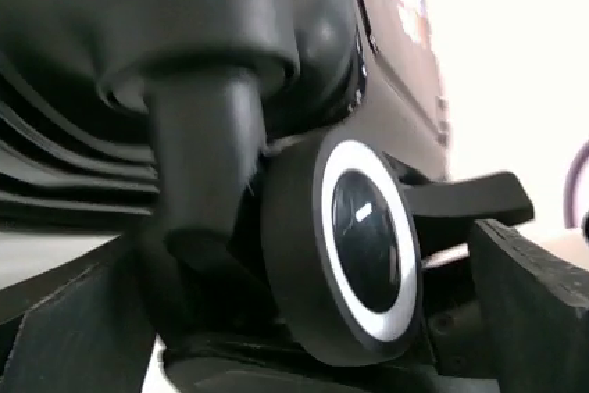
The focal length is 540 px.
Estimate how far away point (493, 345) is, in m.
0.13
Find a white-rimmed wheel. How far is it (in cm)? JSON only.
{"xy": [342, 258], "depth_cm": 11.3}
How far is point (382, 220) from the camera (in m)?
0.14
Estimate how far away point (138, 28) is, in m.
0.11
